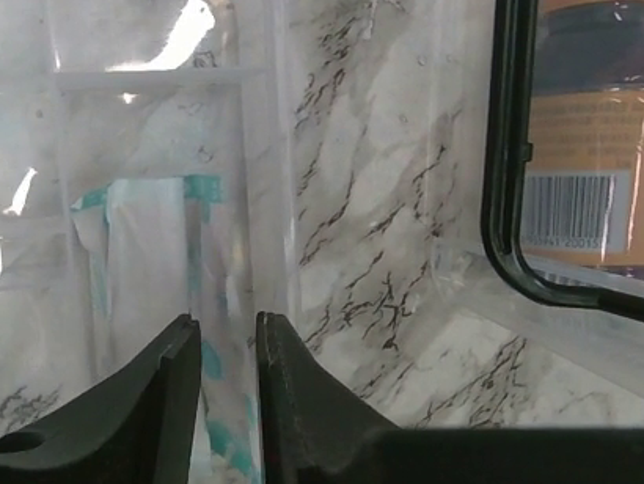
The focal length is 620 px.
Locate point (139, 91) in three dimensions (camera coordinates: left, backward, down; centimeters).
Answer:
(5.0, -16.5, -4.1)

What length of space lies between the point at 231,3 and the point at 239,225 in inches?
2.47

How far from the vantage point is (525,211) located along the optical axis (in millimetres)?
189

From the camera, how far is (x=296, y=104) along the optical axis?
0.600 ft

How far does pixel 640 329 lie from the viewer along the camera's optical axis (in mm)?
132

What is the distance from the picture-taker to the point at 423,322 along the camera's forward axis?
21.1cm

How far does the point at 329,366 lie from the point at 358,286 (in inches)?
1.09

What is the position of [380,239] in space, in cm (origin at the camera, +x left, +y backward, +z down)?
(-1.8, -20.0, -0.1)

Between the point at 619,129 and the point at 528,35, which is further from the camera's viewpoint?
the point at 619,129

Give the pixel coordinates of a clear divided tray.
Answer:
[32, 85]

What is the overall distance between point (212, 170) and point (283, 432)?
0.111m

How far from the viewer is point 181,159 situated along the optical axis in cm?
17.2

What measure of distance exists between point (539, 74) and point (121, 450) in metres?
0.159

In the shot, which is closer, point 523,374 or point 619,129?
point 619,129

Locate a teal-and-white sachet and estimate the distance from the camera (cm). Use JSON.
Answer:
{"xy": [134, 274], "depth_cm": 16.8}

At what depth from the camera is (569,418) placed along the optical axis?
242 mm

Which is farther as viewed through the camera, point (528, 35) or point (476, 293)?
point (476, 293)

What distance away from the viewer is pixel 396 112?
195mm

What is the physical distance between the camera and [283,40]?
17.8 cm
